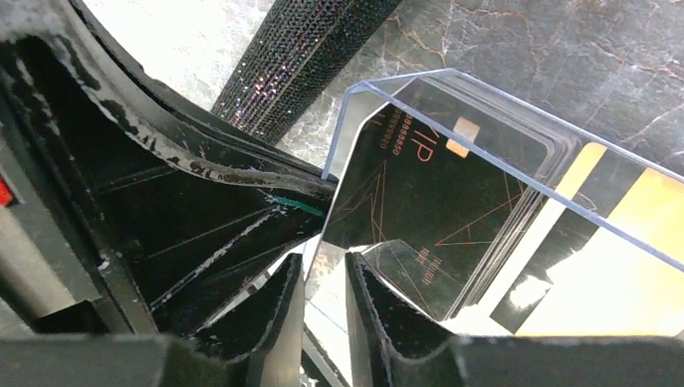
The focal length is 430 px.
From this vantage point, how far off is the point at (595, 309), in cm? Maybe 16.7 centimeters.
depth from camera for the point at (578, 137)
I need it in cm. It's about 14.7 centimeters away.
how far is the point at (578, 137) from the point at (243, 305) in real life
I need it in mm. About 123 millimeters apart.
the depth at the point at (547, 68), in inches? About 6.1 inches.
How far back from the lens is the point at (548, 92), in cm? 15.7 centimeters from the camera.
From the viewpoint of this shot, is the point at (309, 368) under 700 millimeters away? yep
